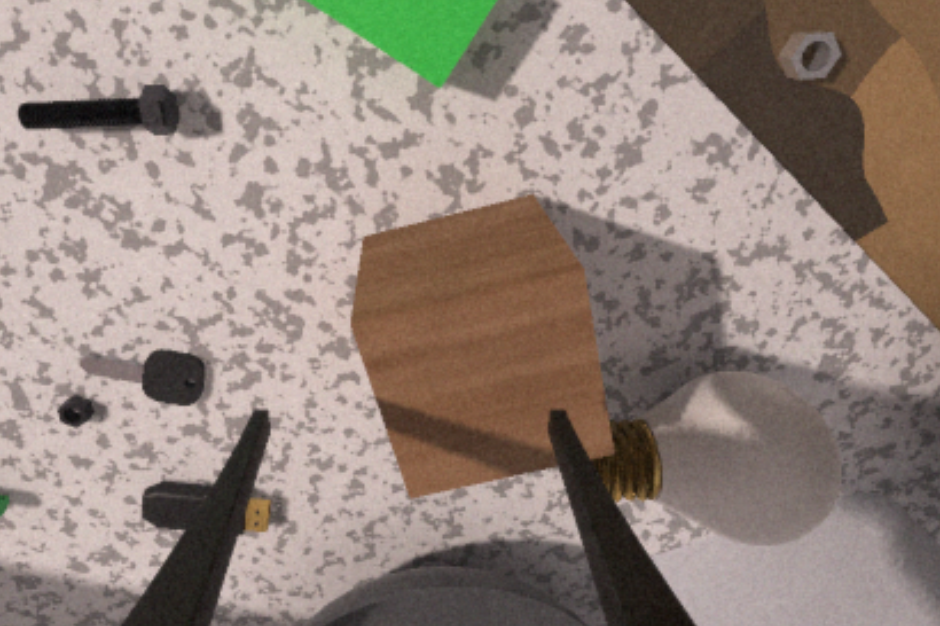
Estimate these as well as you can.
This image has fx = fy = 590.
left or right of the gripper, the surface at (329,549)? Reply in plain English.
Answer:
Left, judging by the image.
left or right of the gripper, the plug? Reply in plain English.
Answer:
Left, judging by the image.
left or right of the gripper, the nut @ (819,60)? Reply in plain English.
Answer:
Right, judging by the image.
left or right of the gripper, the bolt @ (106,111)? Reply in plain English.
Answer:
Left, judging by the image.
